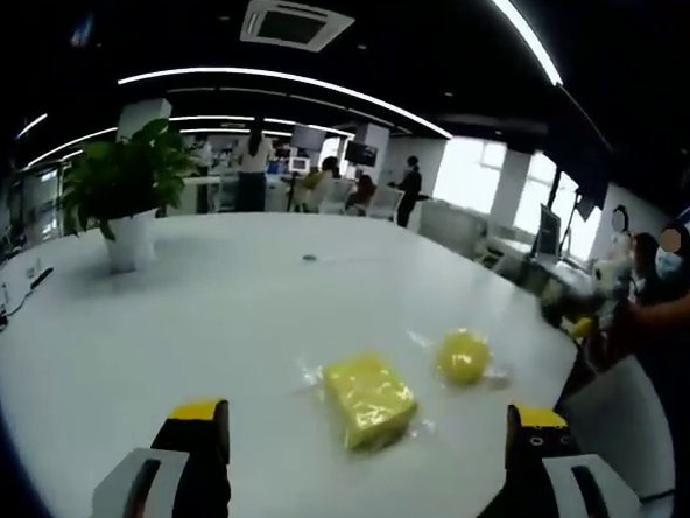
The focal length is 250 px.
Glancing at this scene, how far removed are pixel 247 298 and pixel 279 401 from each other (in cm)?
22.0

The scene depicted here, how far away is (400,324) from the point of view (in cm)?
41.1

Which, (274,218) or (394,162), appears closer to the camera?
(274,218)

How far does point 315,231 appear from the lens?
869 millimetres

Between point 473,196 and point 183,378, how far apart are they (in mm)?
5171

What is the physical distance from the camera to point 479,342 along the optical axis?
1.052 ft

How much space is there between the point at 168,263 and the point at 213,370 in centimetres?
35.5

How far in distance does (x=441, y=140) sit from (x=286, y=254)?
5.634 m

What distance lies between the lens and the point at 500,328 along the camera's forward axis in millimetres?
451

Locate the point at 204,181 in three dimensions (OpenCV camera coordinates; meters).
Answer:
(-1.685, -0.958, 2.506)

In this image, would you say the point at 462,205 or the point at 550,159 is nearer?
the point at 550,159

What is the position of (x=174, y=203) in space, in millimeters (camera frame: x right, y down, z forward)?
(-407, -142, 474)

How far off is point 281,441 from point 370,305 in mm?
312

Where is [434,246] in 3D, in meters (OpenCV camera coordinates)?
(0.379, -0.057, 1.009)

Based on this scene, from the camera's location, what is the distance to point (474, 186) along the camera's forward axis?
170.63 inches

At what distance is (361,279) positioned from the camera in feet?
1.846

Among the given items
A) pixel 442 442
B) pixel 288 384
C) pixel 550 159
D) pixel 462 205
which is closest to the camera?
pixel 442 442

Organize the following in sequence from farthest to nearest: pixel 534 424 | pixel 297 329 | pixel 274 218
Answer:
pixel 274 218
pixel 297 329
pixel 534 424

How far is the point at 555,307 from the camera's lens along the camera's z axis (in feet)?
1.880

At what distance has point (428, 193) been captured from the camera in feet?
17.339

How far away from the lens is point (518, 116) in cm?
272.0

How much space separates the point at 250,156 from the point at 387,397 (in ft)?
8.722
